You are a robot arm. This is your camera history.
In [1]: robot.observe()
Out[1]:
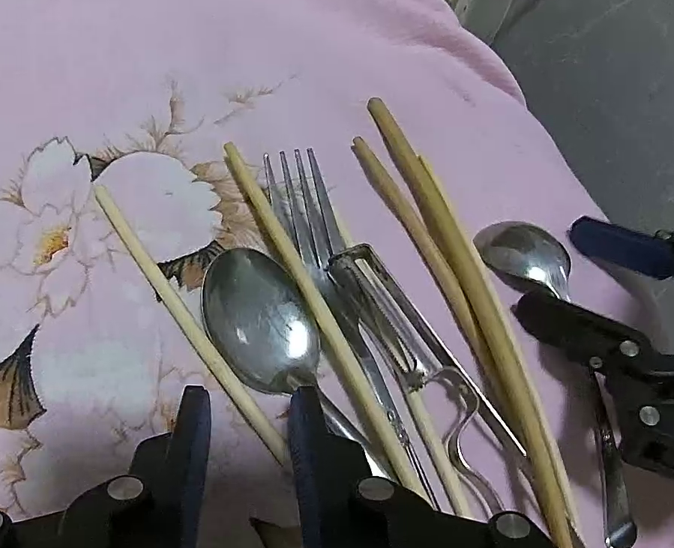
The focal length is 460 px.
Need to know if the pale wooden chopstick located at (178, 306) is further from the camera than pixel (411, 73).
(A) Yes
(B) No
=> B
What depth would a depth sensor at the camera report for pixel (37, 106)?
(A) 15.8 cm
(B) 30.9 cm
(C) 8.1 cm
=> A
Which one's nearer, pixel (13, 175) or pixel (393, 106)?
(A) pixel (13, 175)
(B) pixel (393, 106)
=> A
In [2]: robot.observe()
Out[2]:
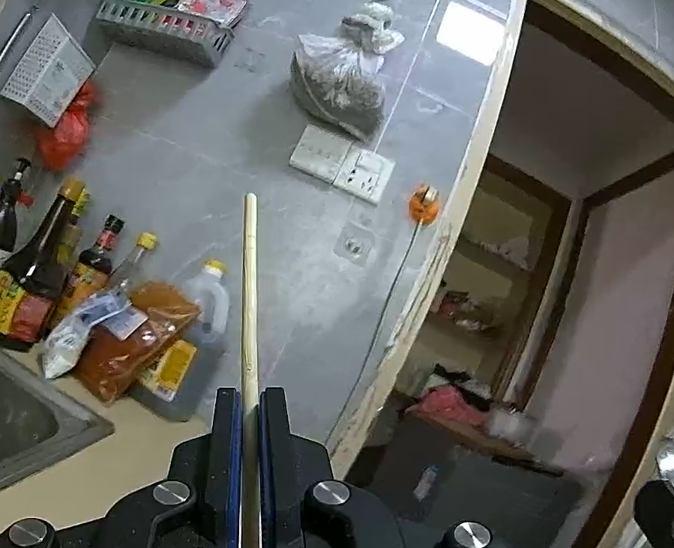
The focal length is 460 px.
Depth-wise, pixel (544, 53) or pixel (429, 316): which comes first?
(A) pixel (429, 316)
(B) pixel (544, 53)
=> B
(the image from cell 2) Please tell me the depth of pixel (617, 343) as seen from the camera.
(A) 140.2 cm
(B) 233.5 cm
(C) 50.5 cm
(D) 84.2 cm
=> A
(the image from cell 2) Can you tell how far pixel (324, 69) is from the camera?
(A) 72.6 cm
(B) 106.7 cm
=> A
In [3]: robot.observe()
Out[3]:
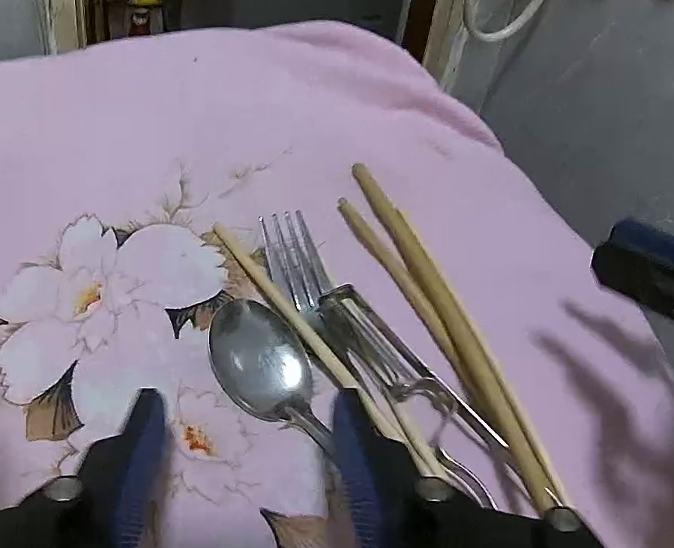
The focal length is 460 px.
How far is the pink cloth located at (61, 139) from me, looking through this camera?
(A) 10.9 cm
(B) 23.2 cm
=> B
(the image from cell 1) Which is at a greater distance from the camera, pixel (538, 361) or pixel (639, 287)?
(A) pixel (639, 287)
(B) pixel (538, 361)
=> A
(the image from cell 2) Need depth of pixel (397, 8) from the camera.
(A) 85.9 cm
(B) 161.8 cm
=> A
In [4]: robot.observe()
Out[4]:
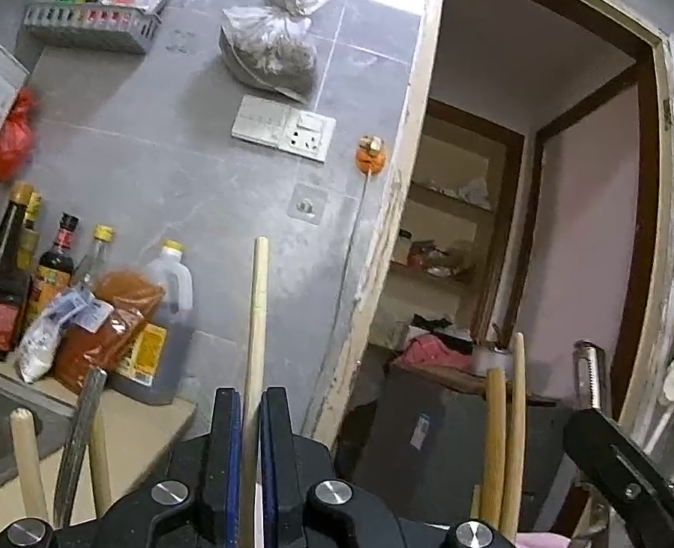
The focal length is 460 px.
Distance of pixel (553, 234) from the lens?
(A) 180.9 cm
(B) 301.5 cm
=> A
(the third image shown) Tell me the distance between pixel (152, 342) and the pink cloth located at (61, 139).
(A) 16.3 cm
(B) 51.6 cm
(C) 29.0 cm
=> A
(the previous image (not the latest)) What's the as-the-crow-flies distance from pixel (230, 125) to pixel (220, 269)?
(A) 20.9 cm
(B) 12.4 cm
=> B
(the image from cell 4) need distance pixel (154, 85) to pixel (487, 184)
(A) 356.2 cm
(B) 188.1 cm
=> B
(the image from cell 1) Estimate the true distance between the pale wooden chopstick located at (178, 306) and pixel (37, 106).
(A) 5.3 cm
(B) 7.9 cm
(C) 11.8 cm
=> C
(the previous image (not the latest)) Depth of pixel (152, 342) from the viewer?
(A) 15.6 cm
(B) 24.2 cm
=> A
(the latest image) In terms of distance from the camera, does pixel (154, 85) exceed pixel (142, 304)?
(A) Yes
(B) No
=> A
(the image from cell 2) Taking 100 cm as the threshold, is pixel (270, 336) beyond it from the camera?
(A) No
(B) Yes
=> A
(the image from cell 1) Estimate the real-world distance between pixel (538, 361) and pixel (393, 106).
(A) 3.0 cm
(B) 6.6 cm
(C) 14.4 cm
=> C
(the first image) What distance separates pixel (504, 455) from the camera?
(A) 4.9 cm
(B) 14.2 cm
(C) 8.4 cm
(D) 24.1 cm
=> B
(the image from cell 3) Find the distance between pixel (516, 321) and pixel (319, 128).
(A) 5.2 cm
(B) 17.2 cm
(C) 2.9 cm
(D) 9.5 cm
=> B
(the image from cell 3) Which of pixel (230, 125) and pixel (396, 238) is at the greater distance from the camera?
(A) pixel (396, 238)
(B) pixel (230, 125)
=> B
